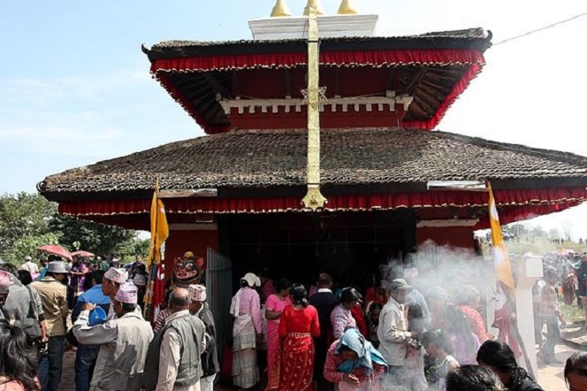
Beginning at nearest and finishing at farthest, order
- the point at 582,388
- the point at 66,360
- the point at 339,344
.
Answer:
the point at 582,388 < the point at 339,344 < the point at 66,360

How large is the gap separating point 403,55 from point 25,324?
6.80 m

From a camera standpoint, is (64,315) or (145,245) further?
(145,245)

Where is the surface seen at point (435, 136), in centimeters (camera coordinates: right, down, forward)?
(252, -104, 847)

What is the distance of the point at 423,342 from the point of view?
5067mm

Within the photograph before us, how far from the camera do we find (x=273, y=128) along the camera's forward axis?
920 cm

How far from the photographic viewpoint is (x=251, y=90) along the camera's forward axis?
9197mm

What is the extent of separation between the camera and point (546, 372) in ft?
30.1

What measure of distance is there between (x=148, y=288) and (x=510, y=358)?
4.82m

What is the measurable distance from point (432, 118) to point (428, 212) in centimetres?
410

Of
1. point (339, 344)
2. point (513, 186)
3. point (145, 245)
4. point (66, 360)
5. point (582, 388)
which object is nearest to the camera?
point (582, 388)

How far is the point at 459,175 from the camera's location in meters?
6.45

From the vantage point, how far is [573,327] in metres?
14.5

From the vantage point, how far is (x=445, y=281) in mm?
7628

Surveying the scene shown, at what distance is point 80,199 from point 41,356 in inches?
90.4

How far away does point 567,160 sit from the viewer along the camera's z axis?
6.94 meters

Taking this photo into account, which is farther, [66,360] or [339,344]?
[66,360]

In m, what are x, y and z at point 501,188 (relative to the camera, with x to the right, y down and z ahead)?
(2.85, -0.09, 6.49)

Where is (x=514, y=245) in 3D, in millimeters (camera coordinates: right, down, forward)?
(17398, 3936, 37209)

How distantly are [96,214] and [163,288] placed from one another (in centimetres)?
171

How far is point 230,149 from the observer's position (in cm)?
819

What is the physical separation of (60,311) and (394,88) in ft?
22.3

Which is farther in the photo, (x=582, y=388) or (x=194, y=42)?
(x=194, y=42)
